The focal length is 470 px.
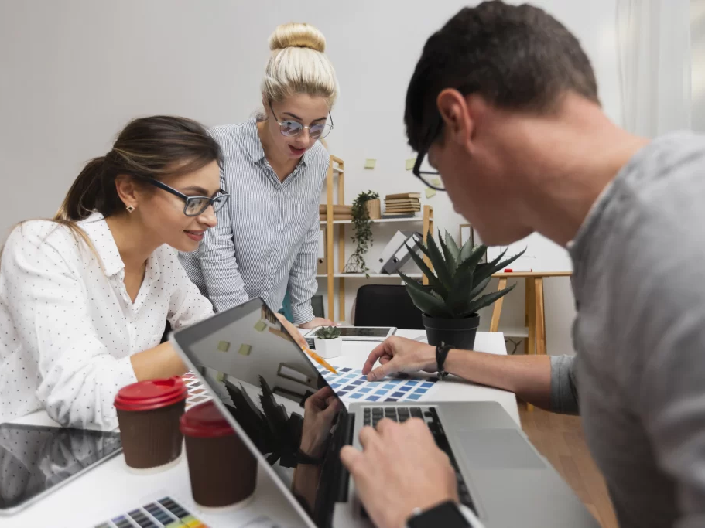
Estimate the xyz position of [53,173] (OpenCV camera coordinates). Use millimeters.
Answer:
(-2709, -820, 4274)

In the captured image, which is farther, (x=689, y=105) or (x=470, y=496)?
(x=689, y=105)

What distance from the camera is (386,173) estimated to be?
3.57m

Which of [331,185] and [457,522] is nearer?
[457,522]

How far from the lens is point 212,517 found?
0.51m

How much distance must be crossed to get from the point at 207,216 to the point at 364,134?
2537 millimetres

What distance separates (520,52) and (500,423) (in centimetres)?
54

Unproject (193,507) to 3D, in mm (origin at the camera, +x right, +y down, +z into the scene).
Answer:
(-176, 269, 521)

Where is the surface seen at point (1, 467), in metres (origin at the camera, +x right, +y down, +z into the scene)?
(-0.46, 0.26, 0.61)

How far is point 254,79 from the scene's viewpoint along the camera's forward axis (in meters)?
3.74

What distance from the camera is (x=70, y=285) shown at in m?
0.96

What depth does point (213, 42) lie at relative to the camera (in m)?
3.79

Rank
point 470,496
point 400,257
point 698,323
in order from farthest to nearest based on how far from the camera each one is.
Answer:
point 400,257 > point 470,496 > point 698,323

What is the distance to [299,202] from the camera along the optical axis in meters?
1.83

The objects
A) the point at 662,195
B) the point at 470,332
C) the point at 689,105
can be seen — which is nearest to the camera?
the point at 662,195

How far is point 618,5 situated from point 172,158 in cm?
316

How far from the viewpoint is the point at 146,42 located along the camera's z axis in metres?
3.94

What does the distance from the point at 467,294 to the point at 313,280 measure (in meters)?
1.01

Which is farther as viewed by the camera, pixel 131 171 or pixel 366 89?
pixel 366 89

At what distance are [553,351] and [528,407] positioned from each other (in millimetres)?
772

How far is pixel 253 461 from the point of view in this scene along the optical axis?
1.70ft

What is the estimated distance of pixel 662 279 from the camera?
31 cm

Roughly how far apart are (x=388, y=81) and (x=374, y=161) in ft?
1.98
